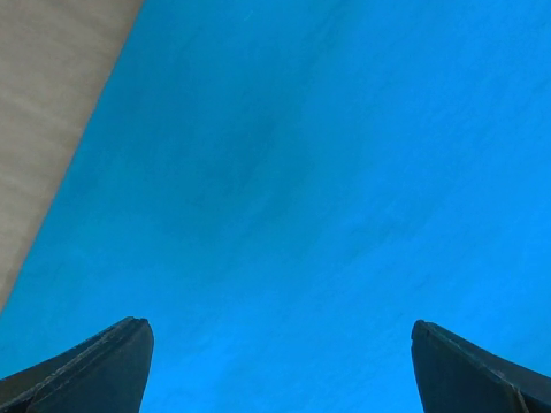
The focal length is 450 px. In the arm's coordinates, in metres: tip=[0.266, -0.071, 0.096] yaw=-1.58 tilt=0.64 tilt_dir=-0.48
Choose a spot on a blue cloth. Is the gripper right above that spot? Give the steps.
Blue cloth: at (308, 173)
Spot straight below the gripper: (229, 259)
Offset right in the image ~ 0.042 m
Offset up in the image ~ 0.041 m
Image right, in the arm's axes = (cos(yaw), sin(yaw)) = (cos(-1.58), sin(-1.58)) = (-0.009, -1.000)
Image up, in the arm's axes = (-sin(yaw), cos(yaw)) = (1.000, -0.009)
Move = offset right * image right + offset up * image up = 0.042 * (-0.009, -1.000) + 0.041 * (1.000, -0.009) = (0.041, -0.042) m
Goal = tip + move = (0.266, -0.071) + (0.041, -0.042) = (0.307, -0.113) m
Length of the move = sqrt(0.041**2 + (-0.042)**2) = 0.059 m
Lined up (within 0.02 m)? 0.059 >= 0.02, so no
